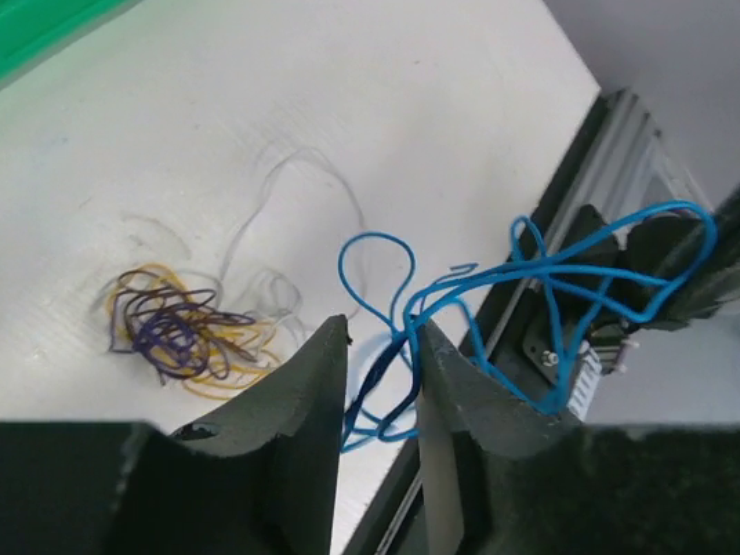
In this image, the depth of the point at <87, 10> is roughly 29.7 centimetres.
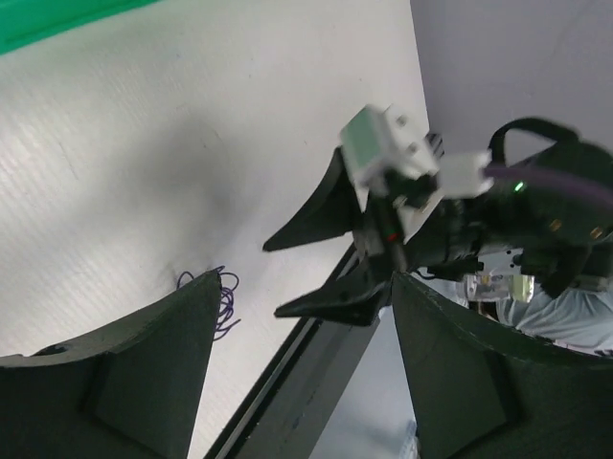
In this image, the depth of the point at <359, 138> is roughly 20.5 centimetres.
